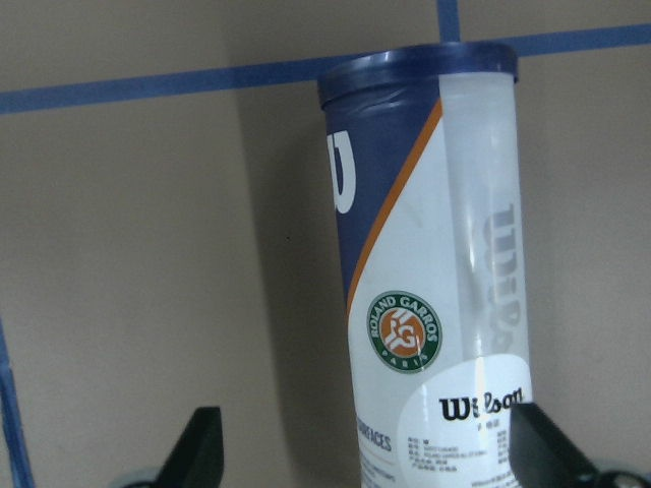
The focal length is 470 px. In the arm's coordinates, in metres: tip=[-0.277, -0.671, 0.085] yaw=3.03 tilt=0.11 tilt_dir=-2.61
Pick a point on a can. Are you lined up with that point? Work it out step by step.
Can: at (421, 139)
Where the gripper would land: (350, 384)
Gap right in the image ≈ 0.022 m
Gap up in the image ≈ 0.093 m
Image right, in the arm's axes = (cos(yaw), sin(yaw)) = (cos(3.03), sin(3.03)) = (-0.994, 0.111)
Image up, in the arm's axes = (-sin(yaw), cos(yaw)) = (-0.111, -0.994)
Move = gap right × image right + gap up × image up = 0.022 × (-0.994, 0.111) + 0.093 × (-0.111, -0.994) = (-0.032, -0.090) m
New position = tip + move = (-0.277, -0.671) + (-0.032, -0.090) = (-0.309, -0.761) m
Length of the move = √((-0.032)² + (-0.090)²) = 0.096 m
Lined up (within 0.02 m)? 0.096 ≥ 0.02, so no
